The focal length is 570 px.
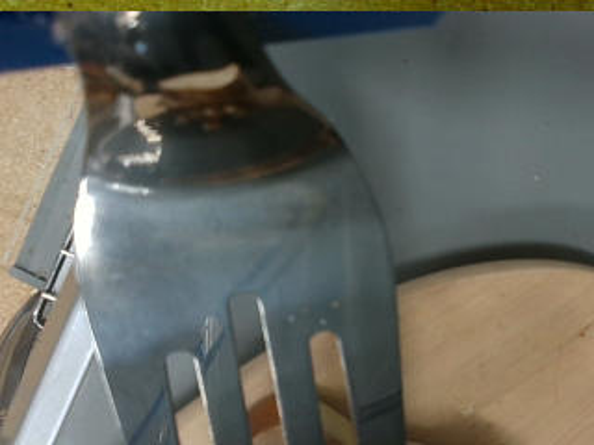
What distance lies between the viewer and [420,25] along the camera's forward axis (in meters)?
0.137

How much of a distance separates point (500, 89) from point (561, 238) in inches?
1.70

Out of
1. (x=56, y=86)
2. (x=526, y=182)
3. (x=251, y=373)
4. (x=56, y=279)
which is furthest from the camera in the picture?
(x=56, y=86)

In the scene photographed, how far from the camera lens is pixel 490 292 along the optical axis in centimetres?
13.2

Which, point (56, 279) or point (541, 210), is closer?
point (541, 210)

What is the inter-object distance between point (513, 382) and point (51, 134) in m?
0.322

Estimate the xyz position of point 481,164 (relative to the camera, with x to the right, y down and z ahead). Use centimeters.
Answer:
(4.5, -1.4, 14.5)

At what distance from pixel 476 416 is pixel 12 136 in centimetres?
33.1

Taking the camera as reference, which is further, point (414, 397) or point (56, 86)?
point (56, 86)

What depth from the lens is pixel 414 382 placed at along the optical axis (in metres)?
0.133

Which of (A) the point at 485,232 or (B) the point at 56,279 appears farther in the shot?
(B) the point at 56,279

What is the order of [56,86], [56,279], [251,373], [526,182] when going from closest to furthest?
[251,373], [526,182], [56,279], [56,86]

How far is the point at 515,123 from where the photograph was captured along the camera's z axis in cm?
14.5

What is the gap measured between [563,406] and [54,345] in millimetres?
127

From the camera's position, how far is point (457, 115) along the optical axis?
0.142 m

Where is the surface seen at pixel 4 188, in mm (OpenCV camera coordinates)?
(-192, -20, 364)

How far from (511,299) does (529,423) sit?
0.032 metres

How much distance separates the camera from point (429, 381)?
133 mm

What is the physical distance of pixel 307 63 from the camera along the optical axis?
135mm

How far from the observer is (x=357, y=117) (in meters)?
0.139

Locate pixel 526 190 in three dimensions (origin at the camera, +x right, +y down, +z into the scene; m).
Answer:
(0.057, -0.008, 0.148)

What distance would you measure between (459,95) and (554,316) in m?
0.058

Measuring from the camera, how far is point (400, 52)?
0.451 ft
